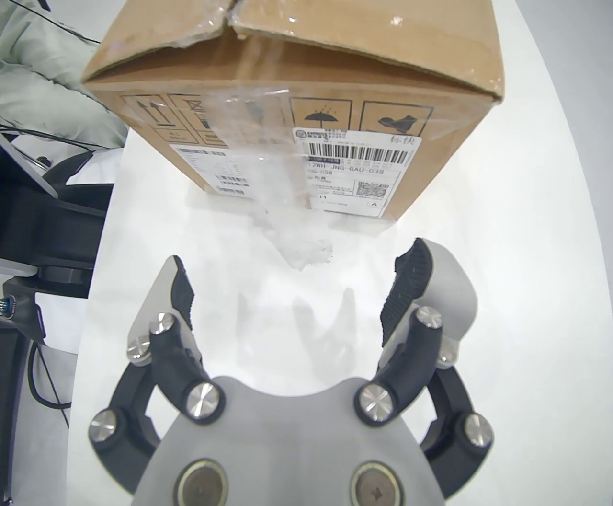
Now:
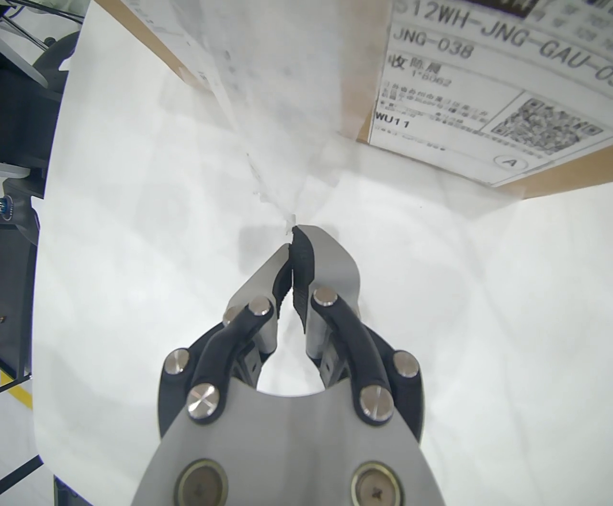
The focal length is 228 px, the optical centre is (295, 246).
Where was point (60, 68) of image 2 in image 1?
[67, 183]
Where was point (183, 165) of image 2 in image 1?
[204, 237]
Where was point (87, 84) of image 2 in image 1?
[129, 196]
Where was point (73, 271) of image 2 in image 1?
[117, 326]
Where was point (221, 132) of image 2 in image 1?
[228, 215]
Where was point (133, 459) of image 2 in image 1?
hidden
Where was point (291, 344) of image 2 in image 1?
[290, 335]
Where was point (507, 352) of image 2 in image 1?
hidden
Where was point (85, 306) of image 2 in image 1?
hidden
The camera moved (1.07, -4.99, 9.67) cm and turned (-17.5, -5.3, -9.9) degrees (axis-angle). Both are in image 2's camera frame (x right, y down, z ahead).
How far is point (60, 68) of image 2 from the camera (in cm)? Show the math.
In image 1: (67, 183)
Lens distortion: too large to triangulate
Depth ≈ 47.2 cm
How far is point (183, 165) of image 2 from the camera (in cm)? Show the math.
In image 1: (204, 237)
Lens distortion: small
With the camera's turn undone = (204, 237) rotated by (17.5, 5.3, 9.9) degrees = (231, 151)
Shift in x = 231 - 183 = 48 px
Pixels from centre = 231 - 295 = -64 px
Depth = (focal length × move right - pixels from centre × move ahead) / shift = (228 × 1.07 - (-64) × 9.67) / 48 = (243.96 - (-618.88)) / 48 = 862.84 / 48 = 18.0 cm
